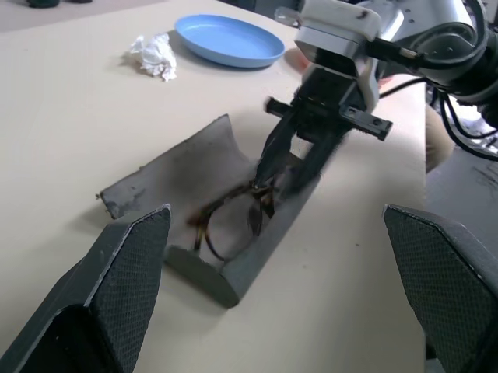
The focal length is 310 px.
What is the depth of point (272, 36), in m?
0.588
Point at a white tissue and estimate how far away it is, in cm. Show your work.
Pixel: (156, 56)
Edges: (140, 62), (172, 52)
Apparent size = √((172 − 140)² + (62 − 52)²) = 34 px
Physical size ≈ 4.6 cm
Distance = focal length × physical size / apparent size = 310 × 4.6 / 34 = 41.9 cm
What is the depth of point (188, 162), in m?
0.267
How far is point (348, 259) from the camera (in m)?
0.254
